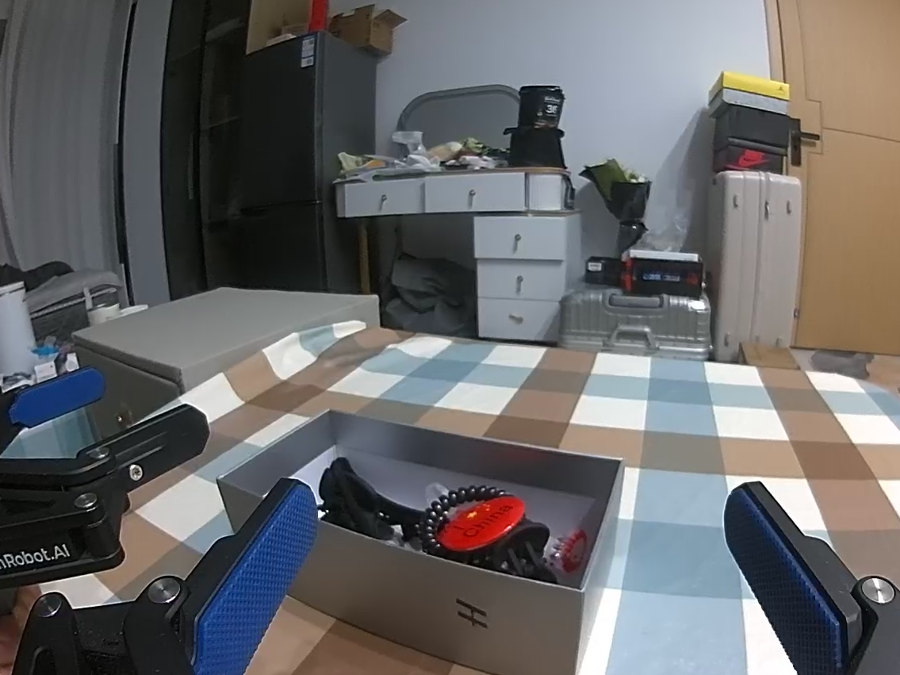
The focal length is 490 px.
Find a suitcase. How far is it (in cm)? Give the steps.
Location: (596, 316)
Opposite edges: (560, 316), (709, 328)
Size in pixels = √((709 - 560)² + (328 - 316)²) = 149 px
True size ≈ 46.5 cm
Depth = focal length × true size / size in pixels = 490 × 46.5 / 149 = 152.9 cm
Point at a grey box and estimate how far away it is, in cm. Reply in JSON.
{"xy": [472, 617], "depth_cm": 16.5}
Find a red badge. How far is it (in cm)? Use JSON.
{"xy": [477, 524], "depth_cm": 21.2}
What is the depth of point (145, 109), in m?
2.05
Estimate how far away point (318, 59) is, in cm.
168.9
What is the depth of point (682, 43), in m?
1.77
